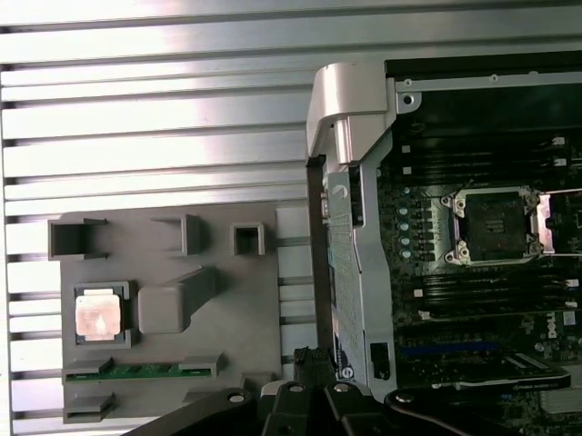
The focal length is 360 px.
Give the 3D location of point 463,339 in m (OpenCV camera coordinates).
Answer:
(0.169, 0.114, 0.347)

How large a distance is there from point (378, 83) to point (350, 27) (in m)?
0.216

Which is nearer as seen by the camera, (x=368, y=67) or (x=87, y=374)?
(x=368, y=67)

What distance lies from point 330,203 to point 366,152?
0.107 m

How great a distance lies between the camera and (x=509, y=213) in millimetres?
349

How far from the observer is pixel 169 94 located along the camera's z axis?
0.373 meters

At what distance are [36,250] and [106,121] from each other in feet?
0.498

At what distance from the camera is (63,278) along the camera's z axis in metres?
0.362

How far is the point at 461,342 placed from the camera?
347 mm

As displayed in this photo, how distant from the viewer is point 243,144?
1.221 ft

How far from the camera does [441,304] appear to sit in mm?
343

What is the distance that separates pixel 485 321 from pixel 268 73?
0.330m

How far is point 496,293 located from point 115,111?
425 millimetres

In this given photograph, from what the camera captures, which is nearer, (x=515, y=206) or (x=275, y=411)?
(x=275, y=411)

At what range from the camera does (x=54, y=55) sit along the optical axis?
1.228 feet

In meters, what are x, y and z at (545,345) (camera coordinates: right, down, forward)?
(0.250, 0.121, 0.349)

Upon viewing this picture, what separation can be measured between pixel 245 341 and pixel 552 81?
12.62 inches

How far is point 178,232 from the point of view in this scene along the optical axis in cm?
36.4

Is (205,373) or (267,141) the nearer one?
(205,373)

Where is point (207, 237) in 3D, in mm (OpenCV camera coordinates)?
(-82, 16, 365)

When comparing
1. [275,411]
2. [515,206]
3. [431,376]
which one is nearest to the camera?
[275,411]

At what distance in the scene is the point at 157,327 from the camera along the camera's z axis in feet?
0.729

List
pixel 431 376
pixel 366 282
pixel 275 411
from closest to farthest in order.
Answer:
1. pixel 275 411
2. pixel 366 282
3. pixel 431 376
